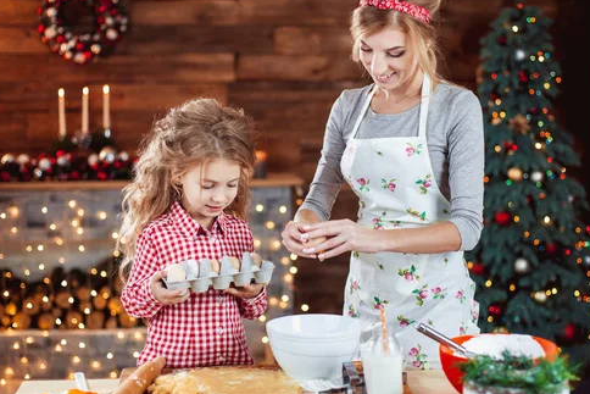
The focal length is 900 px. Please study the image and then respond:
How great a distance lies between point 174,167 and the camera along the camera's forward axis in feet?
6.81

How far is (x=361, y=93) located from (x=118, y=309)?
2.67 m

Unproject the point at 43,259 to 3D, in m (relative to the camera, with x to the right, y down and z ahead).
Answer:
(-1.34, 0.33, 4.80)

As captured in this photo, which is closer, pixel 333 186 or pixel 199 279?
pixel 199 279

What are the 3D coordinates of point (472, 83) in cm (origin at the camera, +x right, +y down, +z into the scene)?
(100, -64, 503)

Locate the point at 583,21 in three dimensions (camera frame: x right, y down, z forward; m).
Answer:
(1.63, -0.99, 5.05)

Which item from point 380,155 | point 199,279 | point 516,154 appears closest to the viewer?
point 199,279

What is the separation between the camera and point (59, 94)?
4.81 metres

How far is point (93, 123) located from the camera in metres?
4.96

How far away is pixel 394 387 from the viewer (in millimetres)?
1593

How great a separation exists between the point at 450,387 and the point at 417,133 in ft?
2.29

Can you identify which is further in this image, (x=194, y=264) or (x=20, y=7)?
(x=20, y=7)

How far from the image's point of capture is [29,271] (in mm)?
4729

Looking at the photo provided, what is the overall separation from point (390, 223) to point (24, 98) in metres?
3.20

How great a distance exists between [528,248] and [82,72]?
2.54 metres

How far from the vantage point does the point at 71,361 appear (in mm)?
4621

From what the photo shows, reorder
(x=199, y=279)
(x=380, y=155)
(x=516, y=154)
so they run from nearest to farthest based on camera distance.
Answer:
1. (x=199, y=279)
2. (x=380, y=155)
3. (x=516, y=154)

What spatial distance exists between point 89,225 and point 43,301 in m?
0.48

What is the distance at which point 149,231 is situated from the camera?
2079 mm

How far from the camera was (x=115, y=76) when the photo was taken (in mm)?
4931

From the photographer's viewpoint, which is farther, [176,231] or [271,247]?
[271,247]

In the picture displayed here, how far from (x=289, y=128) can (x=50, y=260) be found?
1484 mm

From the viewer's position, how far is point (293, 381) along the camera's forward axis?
175 centimetres
